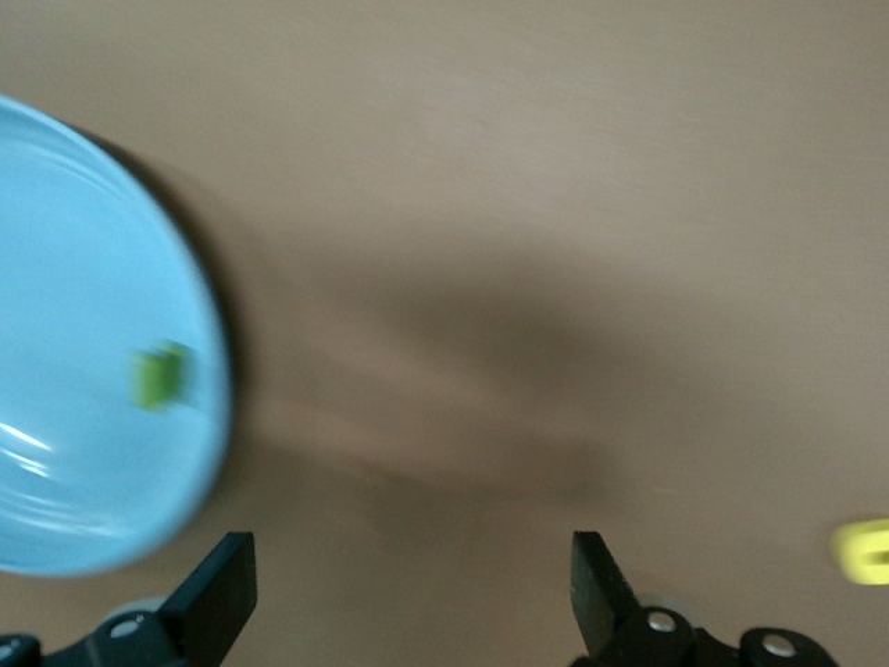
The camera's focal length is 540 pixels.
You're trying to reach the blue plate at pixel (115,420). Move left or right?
That's left.

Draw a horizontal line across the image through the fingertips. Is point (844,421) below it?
No.

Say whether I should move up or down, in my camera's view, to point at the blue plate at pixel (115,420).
Up, toward the blue plate at pixel (115,420).

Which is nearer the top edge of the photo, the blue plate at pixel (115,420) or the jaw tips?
The blue plate at pixel (115,420) is nearer the top of the photo than the jaw tips.

